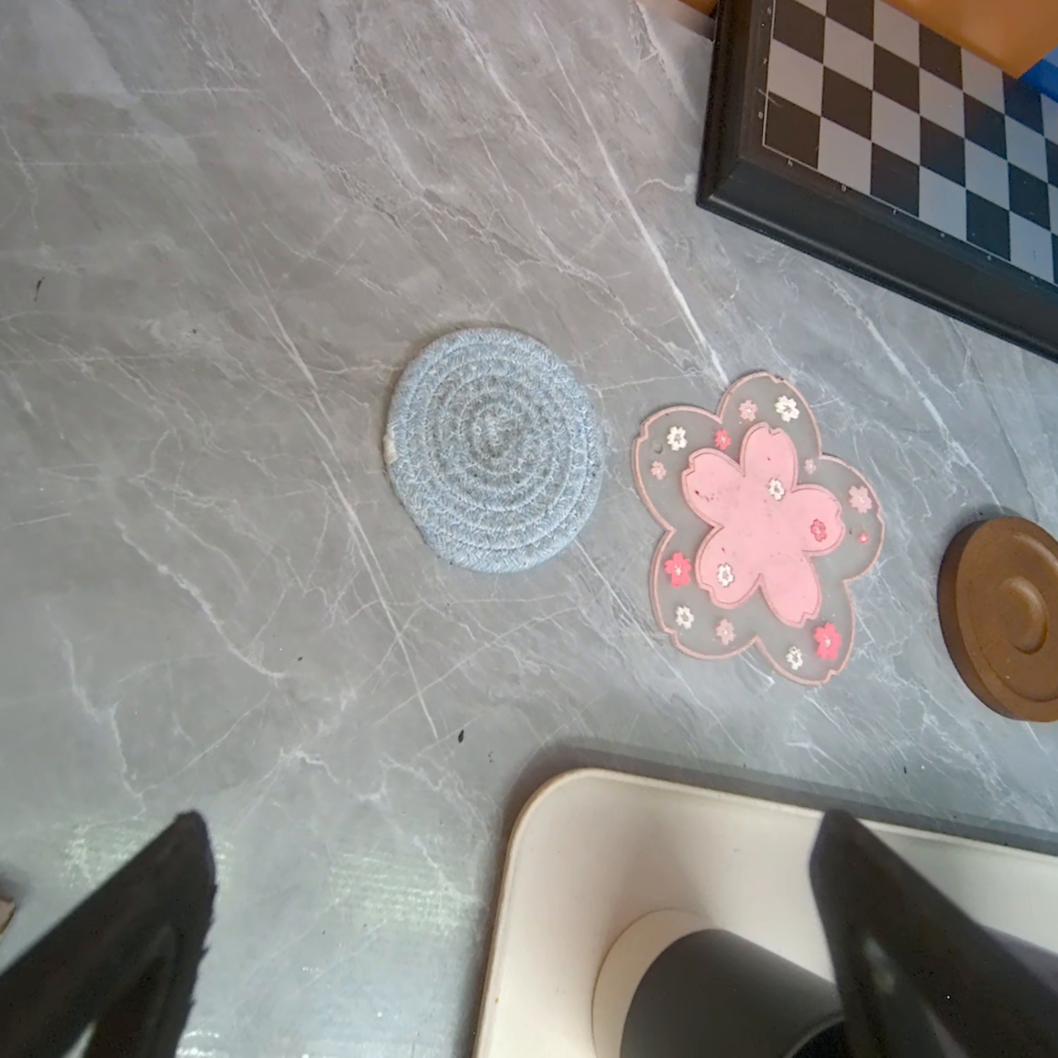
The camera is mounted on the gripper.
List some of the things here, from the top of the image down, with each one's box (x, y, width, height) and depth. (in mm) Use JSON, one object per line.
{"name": "grey woven coaster", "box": [384, 328, 219, 244], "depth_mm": 284}
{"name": "pink flower coaster", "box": [634, 372, 250, 313], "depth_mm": 323}
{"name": "black cup", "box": [598, 928, 250, 130], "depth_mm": 202}

